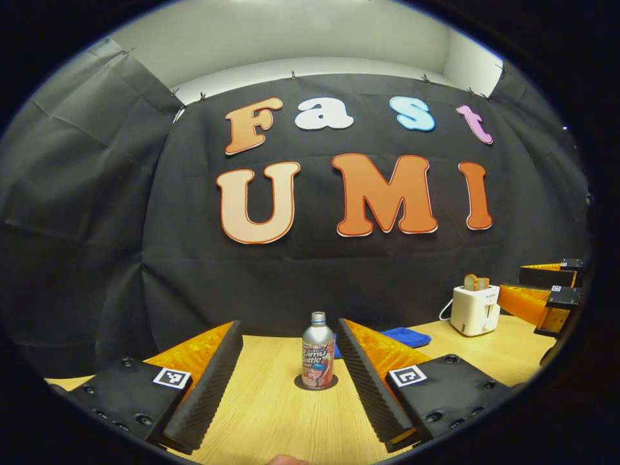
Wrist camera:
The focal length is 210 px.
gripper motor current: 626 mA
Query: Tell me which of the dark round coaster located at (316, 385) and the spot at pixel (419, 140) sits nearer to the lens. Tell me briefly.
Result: Looks like the dark round coaster located at (316, 385).
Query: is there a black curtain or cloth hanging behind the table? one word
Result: Yes
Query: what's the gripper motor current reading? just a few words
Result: 626 mA
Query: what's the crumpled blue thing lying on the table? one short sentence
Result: It looks like a piece of blue cloth.
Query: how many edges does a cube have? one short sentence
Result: A cube has 12 edges.
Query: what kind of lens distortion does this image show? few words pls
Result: Strong fisheye (barrel) distortion
